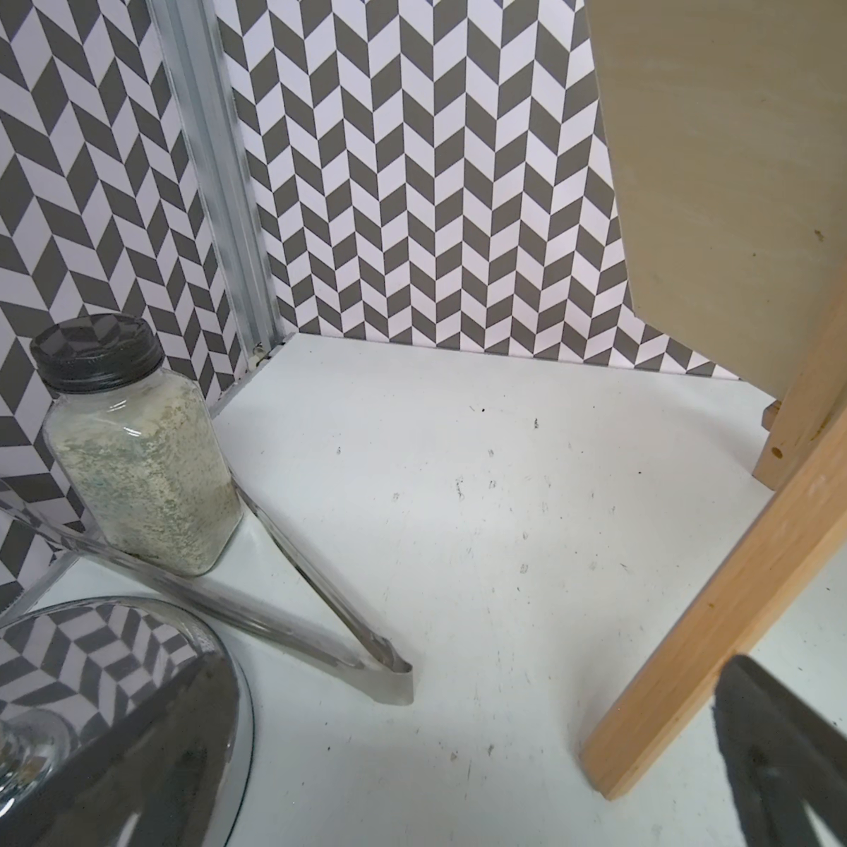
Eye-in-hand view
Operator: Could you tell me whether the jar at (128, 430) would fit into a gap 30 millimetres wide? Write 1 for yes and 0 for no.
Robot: 0
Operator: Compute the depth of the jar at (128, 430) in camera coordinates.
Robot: Estimated at 223 millimetres.
